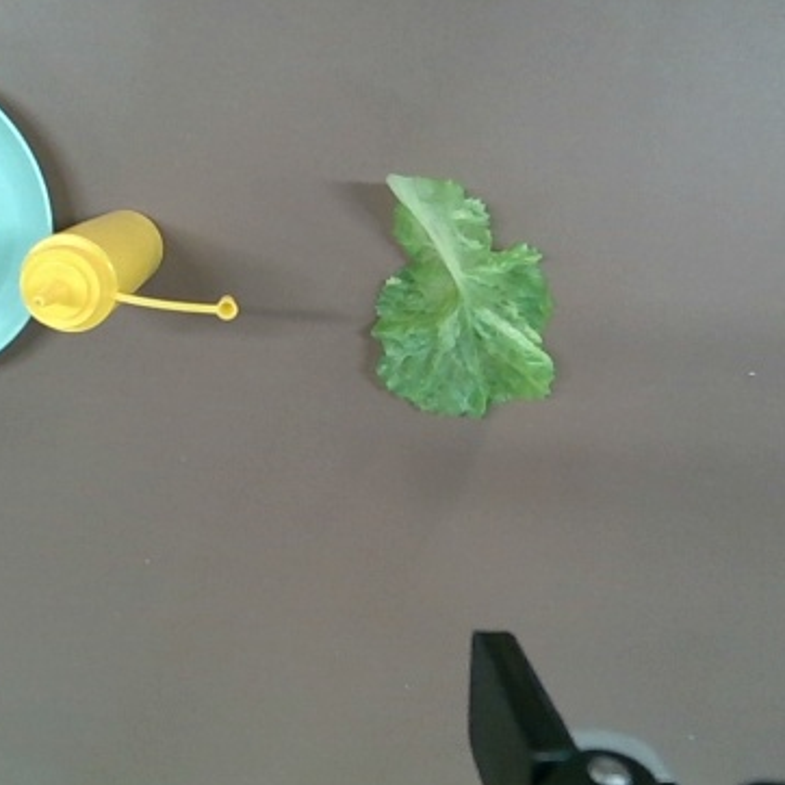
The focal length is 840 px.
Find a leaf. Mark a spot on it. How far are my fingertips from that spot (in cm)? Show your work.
Where the fingertips would meet: pixel (231, 649), depth: about 16.4 cm
Leaf: pixel (462, 313), depth: about 52.0 cm
Ahead = object depth - fingertip depth = 52.0 - 16.4 = 35.6 cm
Right of the fingertips: about 12.0 cm
Down from the fingertips: about -7.9 cm
Total distance = sqrt(ahead^2 + right^2 + down^2) = sqrt(35.6^2 + 12.0^2 + (-7.9)^2) = 38.4 cm
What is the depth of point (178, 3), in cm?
49.8
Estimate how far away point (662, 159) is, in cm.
51.2
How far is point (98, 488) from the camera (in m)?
0.580
